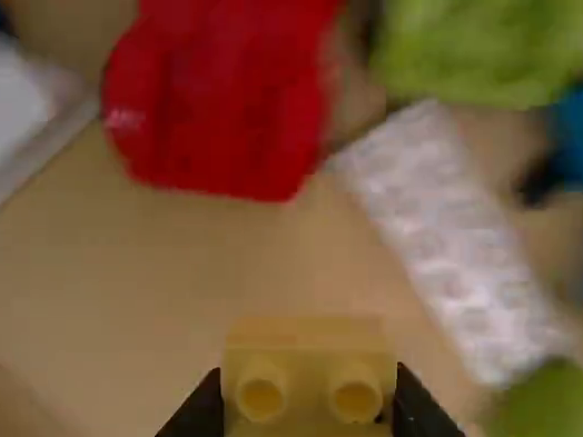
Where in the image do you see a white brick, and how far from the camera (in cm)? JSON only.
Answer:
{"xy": [453, 239], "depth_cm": 14.7}

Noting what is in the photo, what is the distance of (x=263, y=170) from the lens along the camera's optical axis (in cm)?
12.4

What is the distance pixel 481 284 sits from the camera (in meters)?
0.148

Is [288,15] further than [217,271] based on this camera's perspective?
No

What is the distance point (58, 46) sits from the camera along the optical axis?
0.144 m

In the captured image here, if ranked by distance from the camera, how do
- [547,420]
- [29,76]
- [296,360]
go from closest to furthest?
[296,360] < [29,76] < [547,420]

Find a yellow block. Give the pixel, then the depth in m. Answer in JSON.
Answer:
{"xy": [306, 411], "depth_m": 0.076}

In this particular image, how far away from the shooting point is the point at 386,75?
12.3 cm

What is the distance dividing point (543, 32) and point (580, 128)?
0.109 ft

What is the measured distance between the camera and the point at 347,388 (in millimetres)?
74

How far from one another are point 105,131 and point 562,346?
0.588 ft

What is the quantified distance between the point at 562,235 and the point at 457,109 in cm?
6.2

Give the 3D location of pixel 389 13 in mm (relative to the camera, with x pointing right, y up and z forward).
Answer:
(27, 55, 118)

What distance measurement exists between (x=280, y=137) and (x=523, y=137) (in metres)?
0.089

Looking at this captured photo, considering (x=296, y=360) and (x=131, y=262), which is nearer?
(x=296, y=360)

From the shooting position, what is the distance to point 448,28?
120mm

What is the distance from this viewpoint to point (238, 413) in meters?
0.077

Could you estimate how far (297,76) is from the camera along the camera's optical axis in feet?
0.399

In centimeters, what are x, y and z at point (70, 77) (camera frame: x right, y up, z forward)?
(-7.2, 4.6, 14.4)
